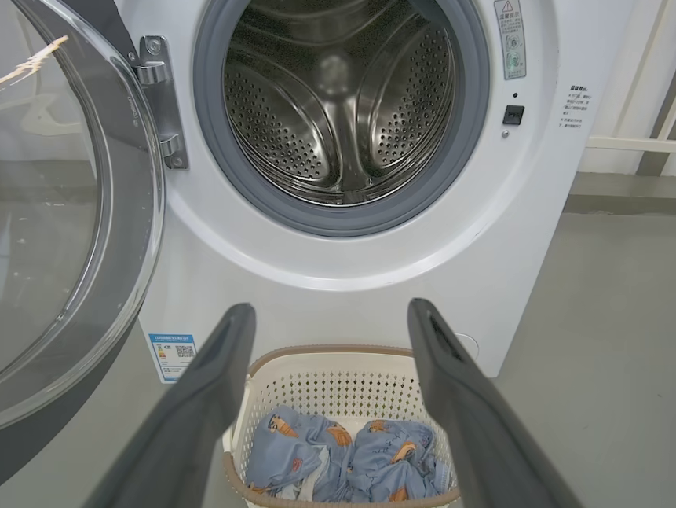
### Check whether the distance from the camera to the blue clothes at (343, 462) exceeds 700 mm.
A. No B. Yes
A. No

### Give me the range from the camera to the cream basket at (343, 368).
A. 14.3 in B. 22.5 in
B. 22.5 in

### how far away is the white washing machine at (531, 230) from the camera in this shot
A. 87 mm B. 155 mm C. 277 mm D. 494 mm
D. 494 mm

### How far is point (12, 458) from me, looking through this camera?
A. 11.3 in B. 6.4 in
A. 11.3 in

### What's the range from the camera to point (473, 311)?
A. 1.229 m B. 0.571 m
B. 0.571 m

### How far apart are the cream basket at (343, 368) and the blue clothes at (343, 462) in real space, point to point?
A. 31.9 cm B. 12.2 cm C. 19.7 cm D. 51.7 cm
B. 12.2 cm

